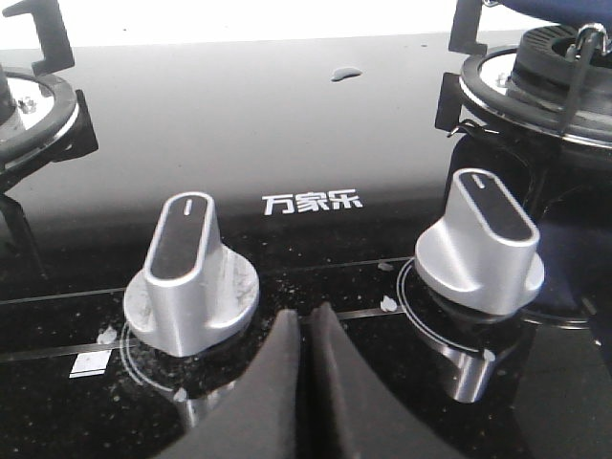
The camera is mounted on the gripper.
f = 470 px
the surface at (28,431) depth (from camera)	13.8 centimeters
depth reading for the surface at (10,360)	15.8 centimeters
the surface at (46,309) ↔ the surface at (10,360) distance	2.3 centimeters
